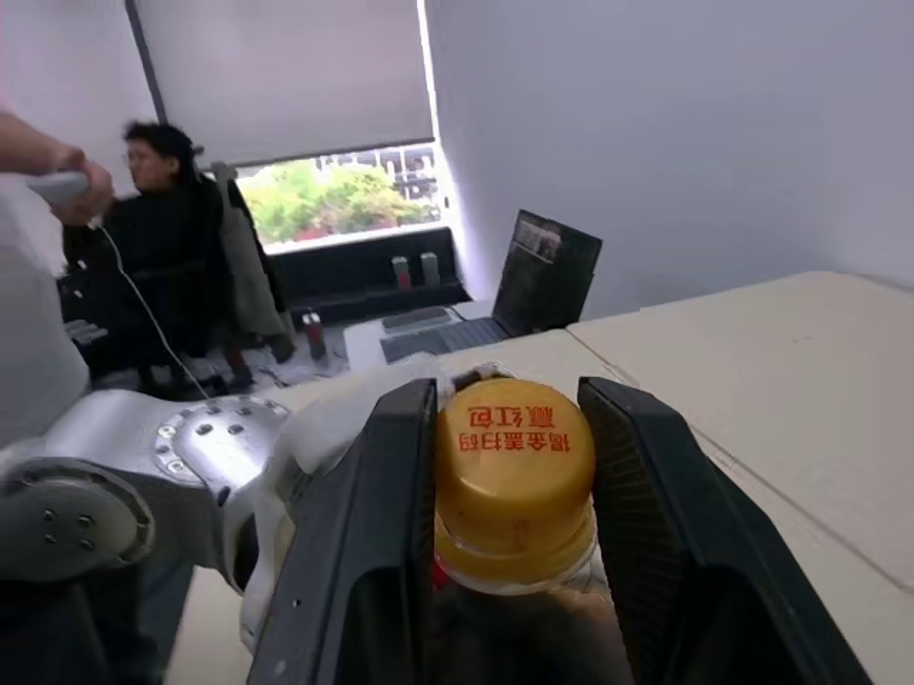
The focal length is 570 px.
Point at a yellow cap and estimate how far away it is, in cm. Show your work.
Position in the image: (514, 454)
Edge pixels: (516, 378), (516, 594)
Size in the image = 594 - 378 = 216 px
True size: about 3.4 cm
Depth = focal length * true size / size in the image = 570 * 3.4 / 216 = 9.0 cm
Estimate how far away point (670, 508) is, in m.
0.064
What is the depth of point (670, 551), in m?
0.063
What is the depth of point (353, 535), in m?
0.062
